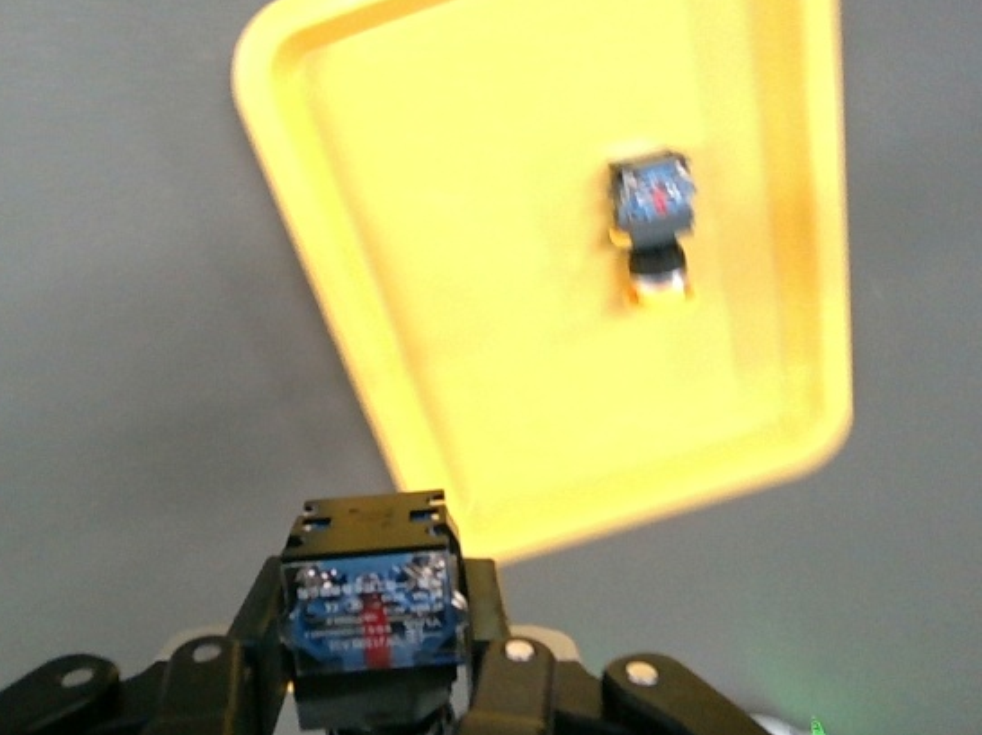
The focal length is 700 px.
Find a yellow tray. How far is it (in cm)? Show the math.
Position in the image: (439, 99)
Endpoints: (299, 250), (844, 231)
Apparent span = √((844 - 299)² + (250 - 231)²) = 545 px
Real span ≈ 28.5 cm
Depth = focal length · real span / apparent span = 700 · 28.5 / 545 = 36.6 cm
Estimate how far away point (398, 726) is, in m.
0.135
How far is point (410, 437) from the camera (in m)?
0.405
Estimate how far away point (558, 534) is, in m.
0.441
